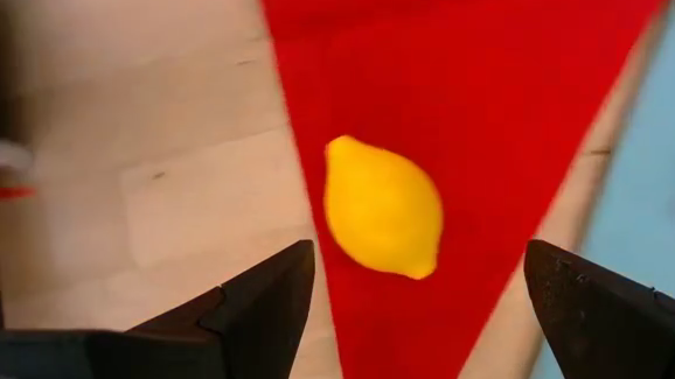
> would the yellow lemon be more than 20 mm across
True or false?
True
